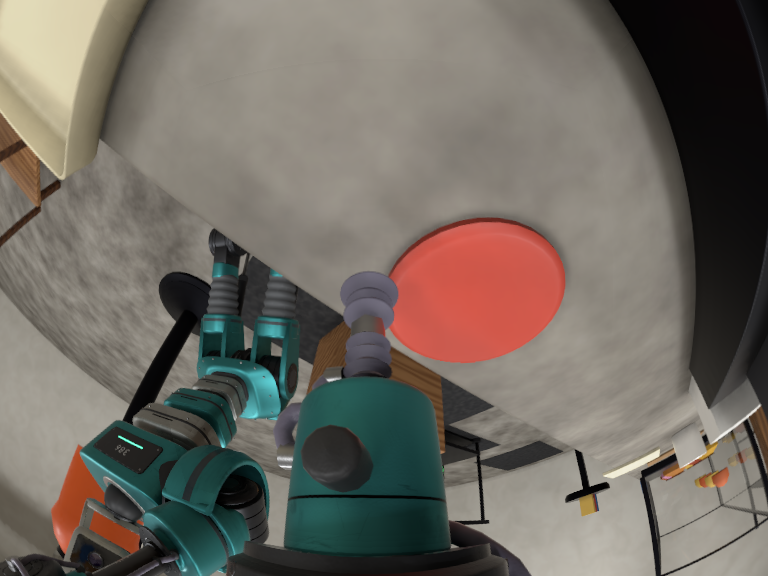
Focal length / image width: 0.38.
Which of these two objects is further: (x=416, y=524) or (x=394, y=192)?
(x=394, y=192)

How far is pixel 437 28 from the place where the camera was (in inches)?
3.12

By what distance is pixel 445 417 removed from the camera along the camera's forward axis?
7.706ft

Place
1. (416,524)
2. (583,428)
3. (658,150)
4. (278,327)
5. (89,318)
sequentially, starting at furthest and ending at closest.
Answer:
(89,318) → (278,327) → (583,428) → (658,150) → (416,524)

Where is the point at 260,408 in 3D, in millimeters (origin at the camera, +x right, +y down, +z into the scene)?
(-300, 293, 625)

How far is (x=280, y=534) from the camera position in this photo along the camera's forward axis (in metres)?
4.081

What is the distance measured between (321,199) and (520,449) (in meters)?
4.030

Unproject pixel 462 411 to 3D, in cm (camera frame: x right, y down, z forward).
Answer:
(66.5, 104.7, 226.5)

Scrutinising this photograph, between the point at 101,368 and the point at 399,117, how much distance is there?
5.103m

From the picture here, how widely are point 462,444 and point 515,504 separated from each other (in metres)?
2.363

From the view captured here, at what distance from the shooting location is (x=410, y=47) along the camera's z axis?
8.6cm

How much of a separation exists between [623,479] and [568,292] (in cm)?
475.4

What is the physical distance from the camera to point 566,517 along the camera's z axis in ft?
8.944

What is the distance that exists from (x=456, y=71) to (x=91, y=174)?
6.667 ft

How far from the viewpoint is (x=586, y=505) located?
156.0 cm

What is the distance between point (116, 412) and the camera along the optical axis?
10.820 ft

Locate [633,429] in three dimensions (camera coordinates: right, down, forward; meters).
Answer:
(0.469, 0.266, 0.360)

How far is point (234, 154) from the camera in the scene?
0.382ft

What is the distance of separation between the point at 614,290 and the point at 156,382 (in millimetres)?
1765

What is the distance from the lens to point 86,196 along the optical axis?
1076 mm

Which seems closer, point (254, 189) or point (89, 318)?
point (254, 189)

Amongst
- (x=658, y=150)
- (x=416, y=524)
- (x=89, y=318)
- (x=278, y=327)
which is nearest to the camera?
(x=416, y=524)

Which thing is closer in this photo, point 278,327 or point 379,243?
point 379,243
